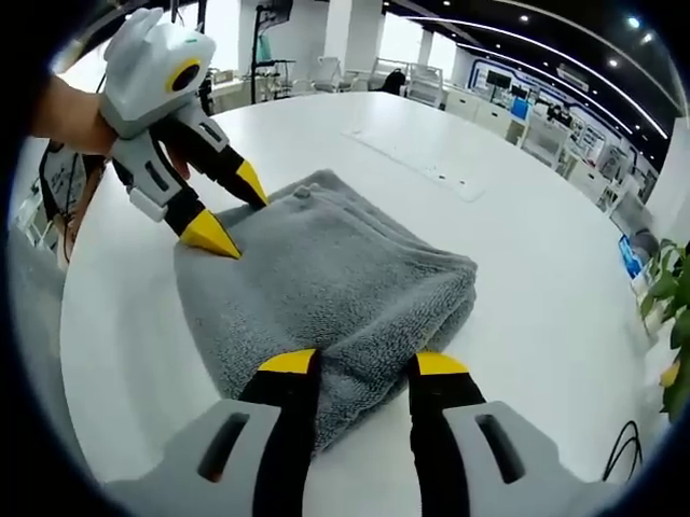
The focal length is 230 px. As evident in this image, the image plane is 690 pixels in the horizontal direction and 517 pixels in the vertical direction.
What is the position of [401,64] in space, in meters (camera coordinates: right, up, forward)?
(0.548, 2.306, 2.065)

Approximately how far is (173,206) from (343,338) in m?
0.14

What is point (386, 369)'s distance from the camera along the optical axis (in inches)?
3.90

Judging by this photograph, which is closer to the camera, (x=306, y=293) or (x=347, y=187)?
(x=306, y=293)

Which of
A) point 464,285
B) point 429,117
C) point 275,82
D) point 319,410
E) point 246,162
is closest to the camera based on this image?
point 319,410

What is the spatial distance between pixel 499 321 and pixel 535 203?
30.4cm

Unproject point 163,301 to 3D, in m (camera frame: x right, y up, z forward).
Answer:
(-0.167, -0.043, 0.141)

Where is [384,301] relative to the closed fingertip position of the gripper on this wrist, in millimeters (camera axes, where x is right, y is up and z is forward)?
(4, 27, 0)

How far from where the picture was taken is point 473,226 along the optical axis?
0.24 metres

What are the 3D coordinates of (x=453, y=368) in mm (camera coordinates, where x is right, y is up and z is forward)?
(43, -52, 85)

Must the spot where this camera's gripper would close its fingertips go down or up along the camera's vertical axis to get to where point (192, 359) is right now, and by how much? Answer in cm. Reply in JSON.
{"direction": "down", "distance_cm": 2.1}

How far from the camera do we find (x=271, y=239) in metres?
0.17

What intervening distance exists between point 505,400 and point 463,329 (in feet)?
0.23

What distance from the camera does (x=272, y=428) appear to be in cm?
4.8

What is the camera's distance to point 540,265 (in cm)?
21.3

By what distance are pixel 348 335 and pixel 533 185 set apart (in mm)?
512

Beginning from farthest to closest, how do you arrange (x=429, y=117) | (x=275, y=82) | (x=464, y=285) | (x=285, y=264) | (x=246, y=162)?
(x=275, y=82) > (x=429, y=117) > (x=246, y=162) > (x=285, y=264) > (x=464, y=285)

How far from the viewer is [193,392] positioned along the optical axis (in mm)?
101

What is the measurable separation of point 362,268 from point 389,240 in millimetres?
29

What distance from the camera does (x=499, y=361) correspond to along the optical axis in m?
0.14

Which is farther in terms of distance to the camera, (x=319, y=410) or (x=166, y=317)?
(x=166, y=317)

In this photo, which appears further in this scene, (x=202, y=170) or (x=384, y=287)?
(x=202, y=170)

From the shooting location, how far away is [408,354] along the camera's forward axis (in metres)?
0.10

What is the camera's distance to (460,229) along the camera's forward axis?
0.24 meters

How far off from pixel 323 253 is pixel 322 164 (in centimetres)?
19.9

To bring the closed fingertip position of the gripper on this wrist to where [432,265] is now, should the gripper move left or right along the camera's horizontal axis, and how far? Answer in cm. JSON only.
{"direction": "right", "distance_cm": 3.5}

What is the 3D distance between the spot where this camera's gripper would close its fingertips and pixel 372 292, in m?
0.03
